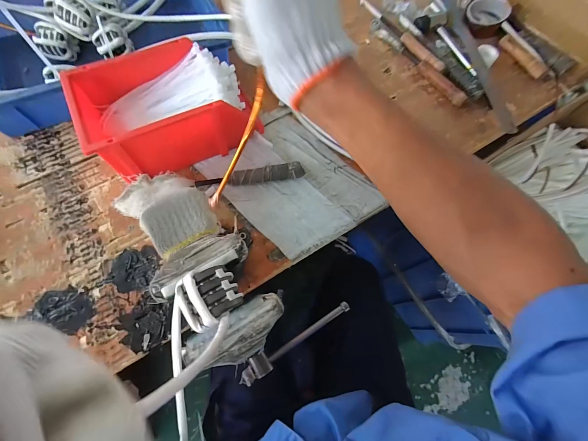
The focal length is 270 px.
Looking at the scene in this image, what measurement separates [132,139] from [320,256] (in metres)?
1.02

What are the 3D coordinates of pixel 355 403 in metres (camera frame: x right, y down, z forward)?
(0.107, 0.317, 0.471)

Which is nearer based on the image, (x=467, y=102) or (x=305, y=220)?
(x=305, y=220)

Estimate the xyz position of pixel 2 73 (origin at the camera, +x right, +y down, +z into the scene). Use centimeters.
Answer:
(-58.1, -29.3, 53.8)

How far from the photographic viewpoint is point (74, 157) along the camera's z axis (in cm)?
47.8

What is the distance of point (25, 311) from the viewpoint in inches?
14.74

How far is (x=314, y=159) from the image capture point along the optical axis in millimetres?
503

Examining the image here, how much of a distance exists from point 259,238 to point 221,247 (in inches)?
5.66

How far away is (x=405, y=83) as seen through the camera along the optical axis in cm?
59.9

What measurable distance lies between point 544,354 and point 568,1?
883 mm

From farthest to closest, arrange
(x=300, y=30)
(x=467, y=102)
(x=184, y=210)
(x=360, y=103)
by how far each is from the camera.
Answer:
1. (x=467, y=102)
2. (x=184, y=210)
3. (x=360, y=103)
4. (x=300, y=30)

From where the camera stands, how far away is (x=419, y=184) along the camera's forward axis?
0.20 m

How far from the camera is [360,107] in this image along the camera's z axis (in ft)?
0.62

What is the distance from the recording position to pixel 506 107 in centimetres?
55.8

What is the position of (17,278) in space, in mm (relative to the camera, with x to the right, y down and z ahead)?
(-407, 86, 391)

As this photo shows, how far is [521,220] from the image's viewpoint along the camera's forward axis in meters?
0.19

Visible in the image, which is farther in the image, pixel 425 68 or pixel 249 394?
pixel 425 68

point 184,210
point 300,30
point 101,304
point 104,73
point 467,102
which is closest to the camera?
point 300,30

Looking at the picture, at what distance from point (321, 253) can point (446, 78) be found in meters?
0.85

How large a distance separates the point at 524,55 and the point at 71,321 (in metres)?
1.03

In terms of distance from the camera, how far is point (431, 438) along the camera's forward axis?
235 mm

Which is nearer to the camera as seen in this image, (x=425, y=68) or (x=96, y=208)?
(x=96, y=208)

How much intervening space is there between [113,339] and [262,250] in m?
0.24
